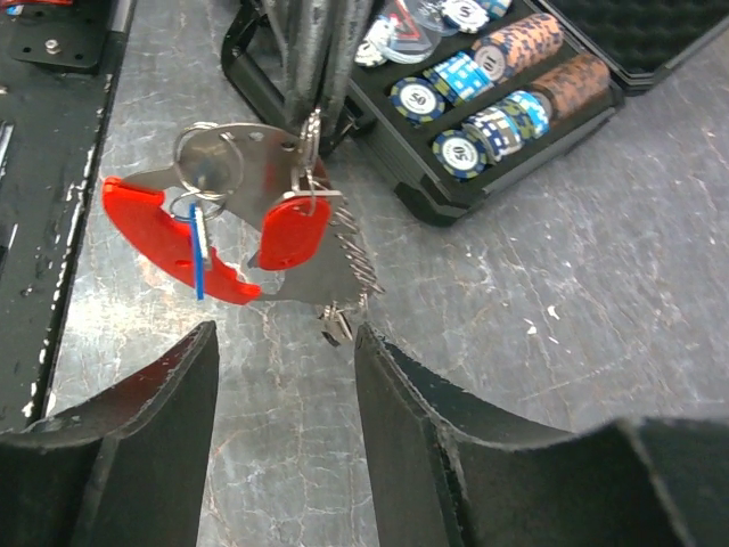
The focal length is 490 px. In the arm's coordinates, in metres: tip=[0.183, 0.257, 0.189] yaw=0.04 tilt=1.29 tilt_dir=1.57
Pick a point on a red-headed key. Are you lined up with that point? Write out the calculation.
Red-headed key: at (295, 225)
Spot straight below the gripper: (245, 410)
Offset right in the picture ≈ 0.001 m
Offset up in the picture ≈ 0.033 m
Picture right, in the arm's axes = (cos(yaw), sin(yaw)) = (cos(0.04), sin(0.04)) = (0.999, 0.040)
Picture up, in the arm's axes = (-sin(yaw), cos(yaw)) = (-0.040, 0.999)
Move = offset right × picture right + offset up × picture up = 0.001 × (0.999, 0.040) + 0.033 × (-0.040, 0.999) = (0.000, 0.033) m
Goal = tip + move = (0.183, 0.257) + (0.000, 0.033) = (0.183, 0.290) m
Length of the move = √(0.000² + 0.033²) = 0.033 m
Lined up (within 0.02 m)? 0.033 ≥ 0.02, so no
